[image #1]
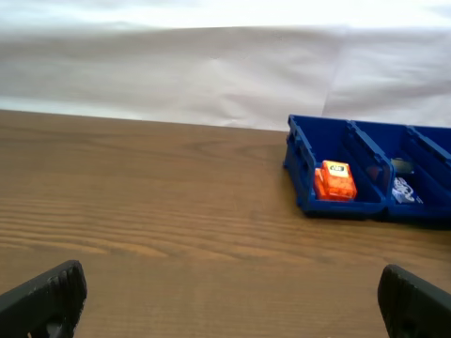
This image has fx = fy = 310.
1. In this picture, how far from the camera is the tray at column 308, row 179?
Depth: 37.7 centimeters.
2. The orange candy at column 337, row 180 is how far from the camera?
The orange candy at column 337, row 180 sits about 39.3 centimeters away.
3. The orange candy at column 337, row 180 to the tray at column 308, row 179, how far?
About 4.4 centimeters.
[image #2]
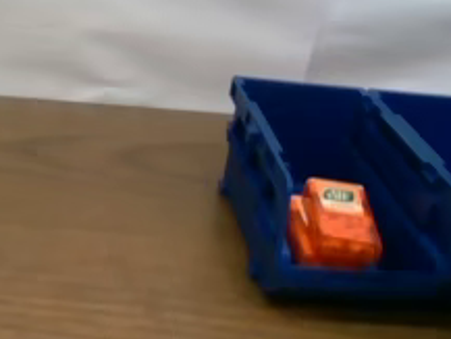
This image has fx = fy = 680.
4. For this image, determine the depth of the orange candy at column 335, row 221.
Roughly 41.3 centimeters.
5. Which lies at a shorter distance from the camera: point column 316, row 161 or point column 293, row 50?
point column 316, row 161
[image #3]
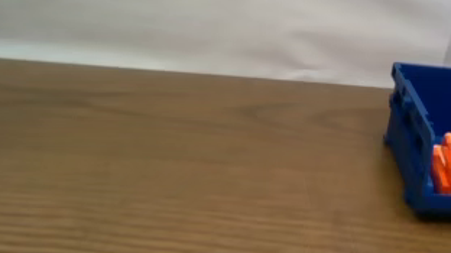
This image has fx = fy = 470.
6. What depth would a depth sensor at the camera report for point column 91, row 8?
61.2 centimeters, roughly.
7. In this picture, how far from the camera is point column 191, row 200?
Roughly 40.0 centimeters from the viewpoint.
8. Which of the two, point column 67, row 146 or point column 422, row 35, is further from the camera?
It's point column 422, row 35.
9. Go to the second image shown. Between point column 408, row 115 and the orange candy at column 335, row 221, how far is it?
Somewhere around 15.5 centimeters.
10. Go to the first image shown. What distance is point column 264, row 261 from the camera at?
It's roughly 32.6 centimeters from the lens.
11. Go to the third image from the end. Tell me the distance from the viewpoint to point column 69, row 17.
Roughly 52.0 centimeters from the viewpoint.
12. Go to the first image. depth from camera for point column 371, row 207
The camera is 37.0 centimeters from point column 371, row 207.
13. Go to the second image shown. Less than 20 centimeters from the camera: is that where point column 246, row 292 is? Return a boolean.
False
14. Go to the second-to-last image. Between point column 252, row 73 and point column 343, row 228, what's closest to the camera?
Point column 343, row 228 is nearer.
